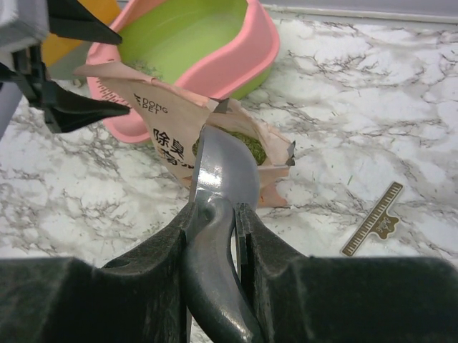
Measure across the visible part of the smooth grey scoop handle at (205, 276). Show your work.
Actual size ≈ 1.7 cm
Edge pixels: (182, 282), (235, 270)
Size in the image = √((235 - 182)² + (282 - 270)²) = 54 px
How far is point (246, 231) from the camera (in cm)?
10.2
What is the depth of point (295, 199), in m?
0.493
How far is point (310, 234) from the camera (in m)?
0.472
